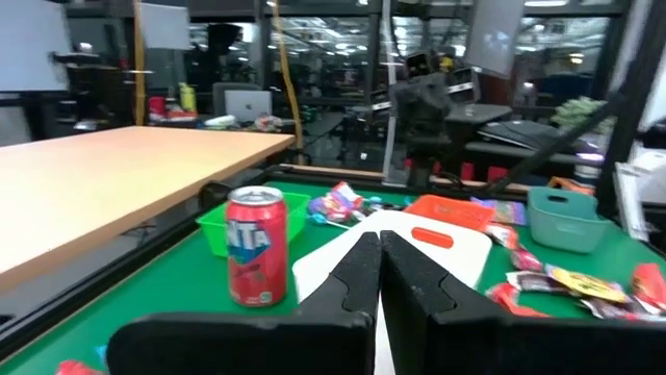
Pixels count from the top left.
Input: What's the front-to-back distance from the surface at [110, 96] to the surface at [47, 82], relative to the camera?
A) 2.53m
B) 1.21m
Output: B
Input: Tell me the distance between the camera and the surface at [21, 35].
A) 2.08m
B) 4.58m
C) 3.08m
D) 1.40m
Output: C
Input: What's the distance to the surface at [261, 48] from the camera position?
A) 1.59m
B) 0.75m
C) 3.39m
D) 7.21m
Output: C
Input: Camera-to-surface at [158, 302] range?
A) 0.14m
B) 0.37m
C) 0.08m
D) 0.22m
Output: B
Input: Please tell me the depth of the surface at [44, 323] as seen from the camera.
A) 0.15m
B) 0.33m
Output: B
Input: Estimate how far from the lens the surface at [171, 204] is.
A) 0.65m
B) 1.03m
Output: A
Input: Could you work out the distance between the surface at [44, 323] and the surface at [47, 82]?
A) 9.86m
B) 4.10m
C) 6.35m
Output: B
